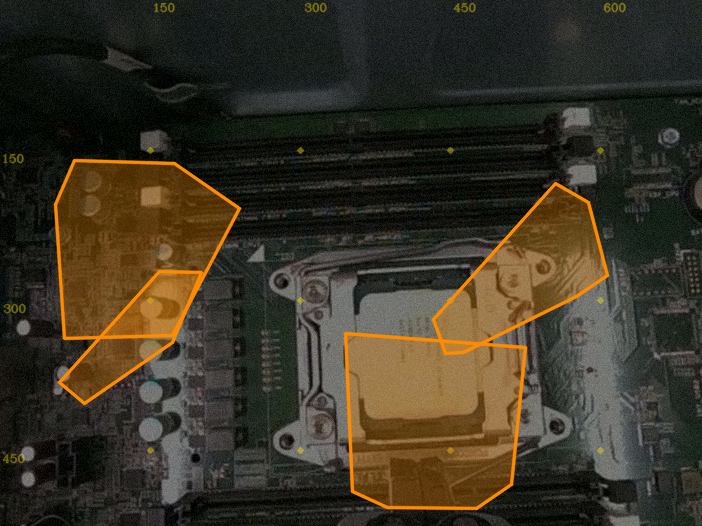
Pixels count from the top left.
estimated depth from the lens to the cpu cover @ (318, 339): 0.202 metres
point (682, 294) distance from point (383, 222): 0.111 metres
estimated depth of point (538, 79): 0.199 metres
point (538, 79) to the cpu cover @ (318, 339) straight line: 0.120 metres
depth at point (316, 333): 0.202 metres
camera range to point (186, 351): 0.209 metres
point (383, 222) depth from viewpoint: 0.208 metres
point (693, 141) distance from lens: 0.208 metres
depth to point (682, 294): 0.201 metres
